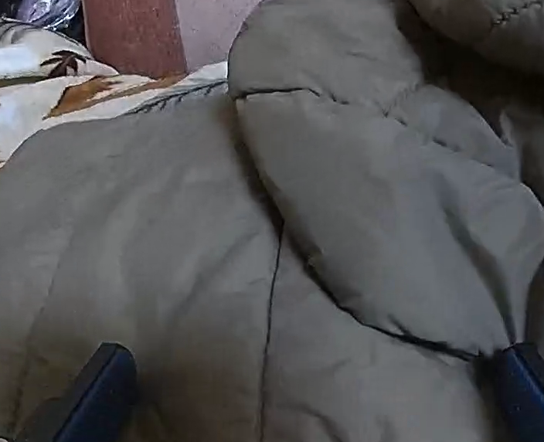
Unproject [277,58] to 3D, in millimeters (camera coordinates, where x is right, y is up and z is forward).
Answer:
(1, 53, 149)

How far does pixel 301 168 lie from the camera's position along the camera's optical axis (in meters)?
0.122

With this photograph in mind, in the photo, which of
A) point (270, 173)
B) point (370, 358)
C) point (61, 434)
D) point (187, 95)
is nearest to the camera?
point (61, 434)

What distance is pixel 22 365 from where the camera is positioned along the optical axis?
11.4cm

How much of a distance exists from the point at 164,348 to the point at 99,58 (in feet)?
1.224

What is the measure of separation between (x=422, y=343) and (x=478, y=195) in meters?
0.040

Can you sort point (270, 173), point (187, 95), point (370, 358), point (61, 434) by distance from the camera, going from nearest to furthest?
1. point (61, 434)
2. point (370, 358)
3. point (270, 173)
4. point (187, 95)

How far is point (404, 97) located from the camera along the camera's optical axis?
0.135 meters

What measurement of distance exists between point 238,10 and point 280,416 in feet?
1.113

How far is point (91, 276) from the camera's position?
0.131 metres

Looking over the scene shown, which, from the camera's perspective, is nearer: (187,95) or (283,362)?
(283,362)

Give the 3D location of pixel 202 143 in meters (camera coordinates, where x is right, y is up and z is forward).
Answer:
(-0.024, 0.027, 0.163)

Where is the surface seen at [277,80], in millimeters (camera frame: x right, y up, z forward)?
(1, 43, 143)

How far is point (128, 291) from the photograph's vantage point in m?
0.126

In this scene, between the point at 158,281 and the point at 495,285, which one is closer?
the point at 495,285

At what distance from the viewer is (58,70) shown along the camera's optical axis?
360 millimetres

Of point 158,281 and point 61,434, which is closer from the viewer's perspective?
point 61,434

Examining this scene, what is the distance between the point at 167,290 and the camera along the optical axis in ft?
0.407

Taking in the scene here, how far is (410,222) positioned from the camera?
0.353 ft

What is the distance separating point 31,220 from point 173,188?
5.3 cm

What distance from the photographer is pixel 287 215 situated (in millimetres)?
121

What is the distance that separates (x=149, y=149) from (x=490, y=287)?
0.123 m

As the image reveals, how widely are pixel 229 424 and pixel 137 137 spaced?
0.381 feet
